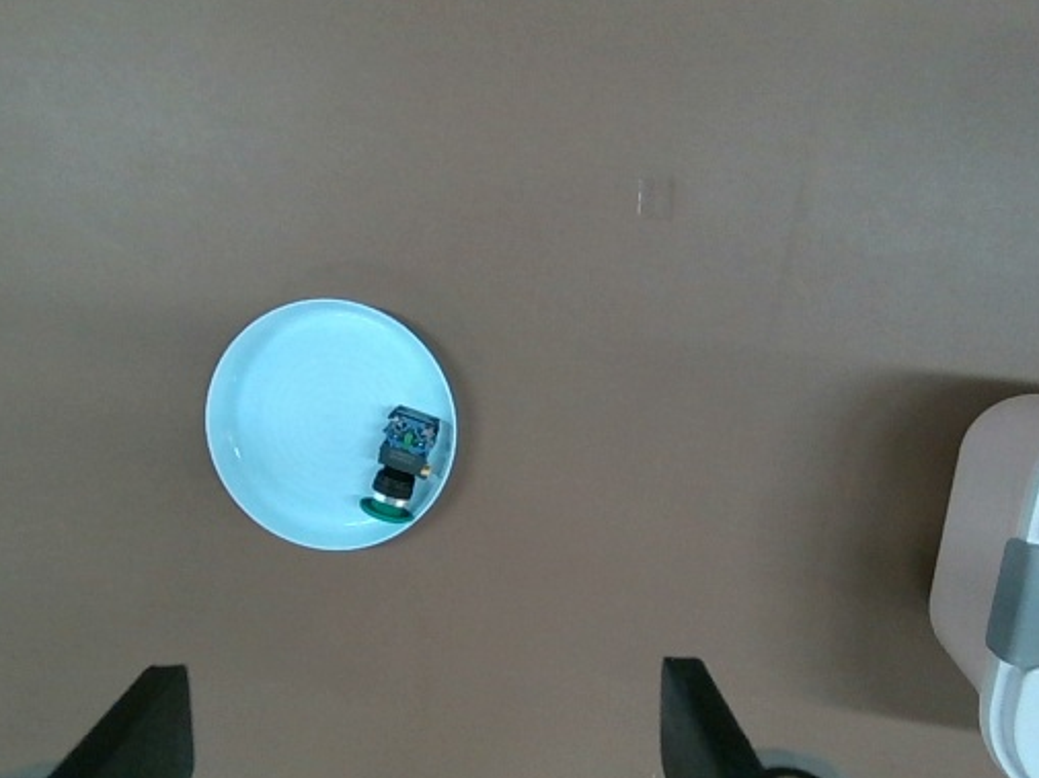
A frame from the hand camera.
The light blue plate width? 183 millimetres
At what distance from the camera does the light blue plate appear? 588 millimetres
